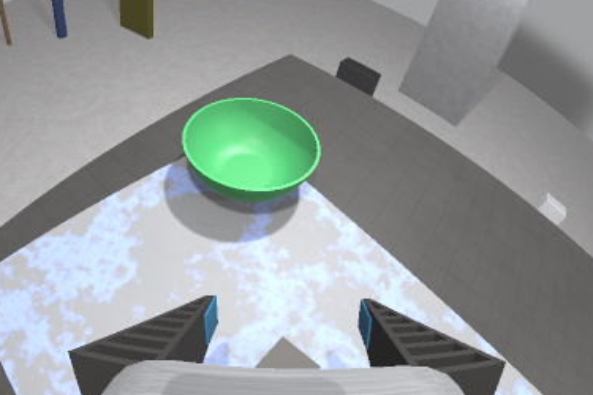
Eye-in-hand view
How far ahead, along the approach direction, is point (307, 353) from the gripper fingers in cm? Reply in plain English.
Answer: 10.2 centimeters in the pointing direction.
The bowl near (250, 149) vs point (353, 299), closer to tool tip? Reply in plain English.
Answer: Point (353, 299) is the closer one.
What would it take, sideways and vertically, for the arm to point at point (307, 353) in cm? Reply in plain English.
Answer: Just 1.5 centimeters to the right and 9.1 centimeters down.
